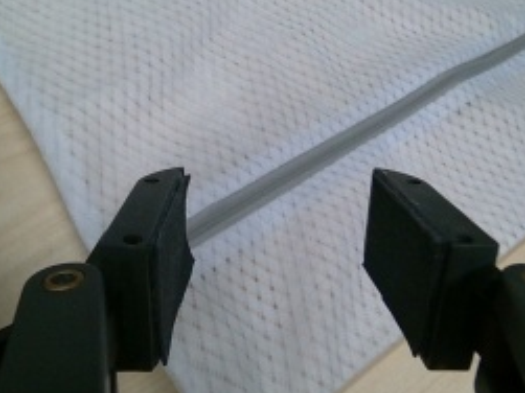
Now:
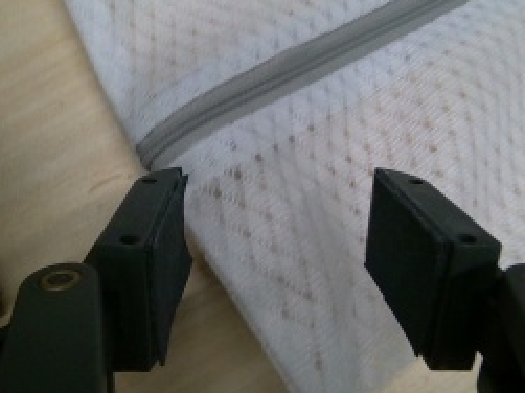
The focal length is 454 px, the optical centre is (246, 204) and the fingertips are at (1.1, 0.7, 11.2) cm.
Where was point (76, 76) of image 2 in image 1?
[61, 228]
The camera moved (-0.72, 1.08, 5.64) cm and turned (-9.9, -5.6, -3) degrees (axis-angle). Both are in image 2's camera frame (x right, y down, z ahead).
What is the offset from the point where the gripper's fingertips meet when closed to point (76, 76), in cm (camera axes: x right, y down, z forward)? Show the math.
Same point in image 1: (61, 228)
Lens distortion: small
Corrected for the turn = (61, 228) rotated by (9.9, 5.6, 3) degrees = (111, 141)
Parallax in y = 141 - 76 = 65 px
Pixels from centre = 141 - 204 = -63 px
Depth = (focal length * move down - pixels from centre * move ahead) / parallax = (454 * 1.08 - (-63) * 5.64) / 65 = (490.32 - (-355.32)) / 65 = 845.64 / 65 = 13.0 cm
Right of the camera = (x - centre x) * depth / focal length = (76 - 246) * 13.0 / 454 = -4.9 cm
Down from the camera = (y - centre y) * depth / focal length = (76 - 204) * 13.0 / 454 = -3.7 cm
From the fingertips = (right, down, depth) - fingertips = (-4.9, -3.7, 13.0) - (1.1, 0.7, 11.2) = (-6.0, -4.4, 1.8) cm
Between the fingers? no
